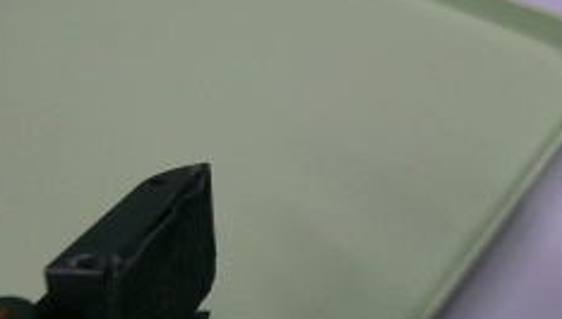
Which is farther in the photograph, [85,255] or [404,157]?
[404,157]

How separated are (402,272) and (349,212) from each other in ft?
0.094

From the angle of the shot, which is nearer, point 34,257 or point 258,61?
point 34,257

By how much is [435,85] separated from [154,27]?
0.467ft

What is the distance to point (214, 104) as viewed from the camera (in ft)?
0.735

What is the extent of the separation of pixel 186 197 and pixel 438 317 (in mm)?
98

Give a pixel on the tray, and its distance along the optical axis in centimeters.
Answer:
[210,109], 22.3 centimeters

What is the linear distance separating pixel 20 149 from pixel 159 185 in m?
0.167

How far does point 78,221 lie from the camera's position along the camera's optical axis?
0.201 m

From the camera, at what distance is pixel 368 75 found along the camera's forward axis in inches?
8.48

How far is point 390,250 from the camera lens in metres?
0.165

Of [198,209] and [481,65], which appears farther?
[481,65]

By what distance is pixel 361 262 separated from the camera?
165 millimetres

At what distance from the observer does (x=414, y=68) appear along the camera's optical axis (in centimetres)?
21.2

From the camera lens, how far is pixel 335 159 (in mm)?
192

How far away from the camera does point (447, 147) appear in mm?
184

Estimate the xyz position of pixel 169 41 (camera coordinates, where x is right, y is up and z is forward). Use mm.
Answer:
(-52, 56, 257)

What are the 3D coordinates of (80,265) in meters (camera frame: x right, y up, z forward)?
(-0.025, -0.013, 0.069)
